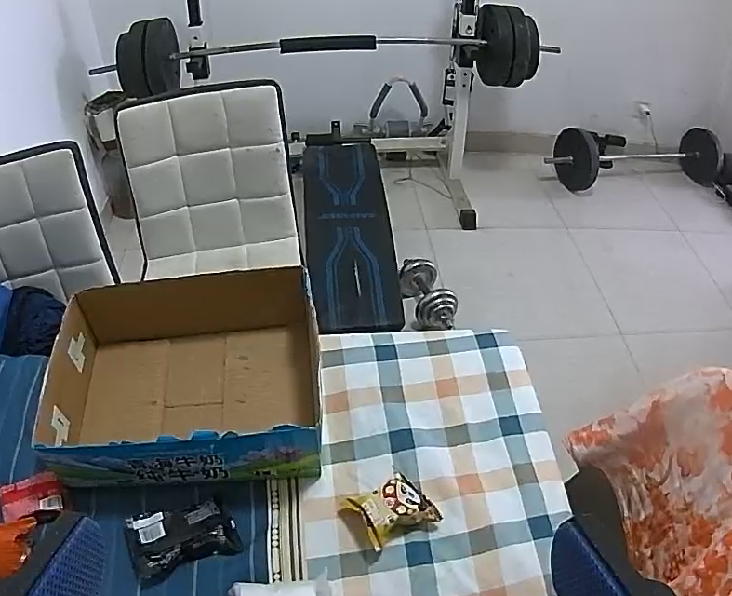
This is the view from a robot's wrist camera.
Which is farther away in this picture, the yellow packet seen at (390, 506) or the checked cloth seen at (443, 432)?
The checked cloth.
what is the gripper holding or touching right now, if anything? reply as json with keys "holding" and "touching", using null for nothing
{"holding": null, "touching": null}
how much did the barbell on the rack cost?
can't tell from a photo
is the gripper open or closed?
open
